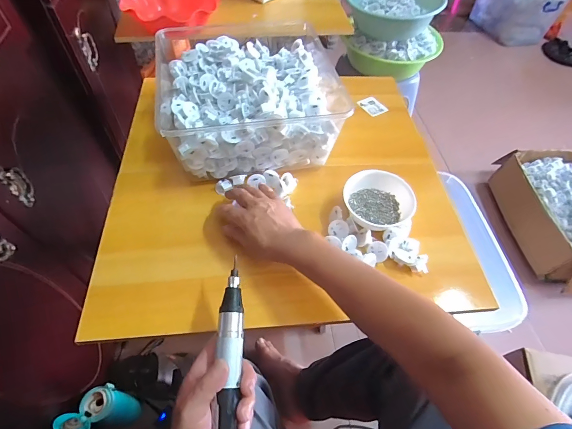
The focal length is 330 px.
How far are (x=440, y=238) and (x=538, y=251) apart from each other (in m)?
0.71

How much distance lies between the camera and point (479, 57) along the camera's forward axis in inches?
75.43

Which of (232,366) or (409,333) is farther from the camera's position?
(232,366)

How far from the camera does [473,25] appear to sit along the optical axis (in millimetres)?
1791

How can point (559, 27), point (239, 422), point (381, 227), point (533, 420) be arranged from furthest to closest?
point (559, 27) → point (381, 227) → point (239, 422) → point (533, 420)

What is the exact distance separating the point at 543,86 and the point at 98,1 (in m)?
2.11

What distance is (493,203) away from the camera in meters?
1.13

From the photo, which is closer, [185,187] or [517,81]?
[185,187]

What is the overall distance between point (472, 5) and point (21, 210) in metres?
2.21

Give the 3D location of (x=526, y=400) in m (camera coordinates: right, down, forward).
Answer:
(0.188, 0.146, 0.261)

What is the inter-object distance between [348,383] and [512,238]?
763mm

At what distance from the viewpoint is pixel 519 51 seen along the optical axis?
65.31 inches

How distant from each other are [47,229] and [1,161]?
0.14 metres

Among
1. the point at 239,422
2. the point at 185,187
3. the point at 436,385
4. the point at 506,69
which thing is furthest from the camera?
the point at 506,69

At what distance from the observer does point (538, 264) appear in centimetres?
104.5

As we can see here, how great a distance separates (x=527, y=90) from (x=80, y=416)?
8.001ft

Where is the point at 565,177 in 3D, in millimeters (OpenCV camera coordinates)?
(852, -113, 1013)

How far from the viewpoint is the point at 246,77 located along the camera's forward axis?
1.910 feet

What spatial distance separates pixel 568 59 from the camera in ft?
5.00

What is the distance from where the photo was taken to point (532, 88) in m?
1.86

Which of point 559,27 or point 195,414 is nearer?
point 195,414

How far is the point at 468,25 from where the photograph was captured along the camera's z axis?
1.83 meters

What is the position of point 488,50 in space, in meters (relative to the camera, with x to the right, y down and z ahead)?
(1.109, -0.899, 1.819)
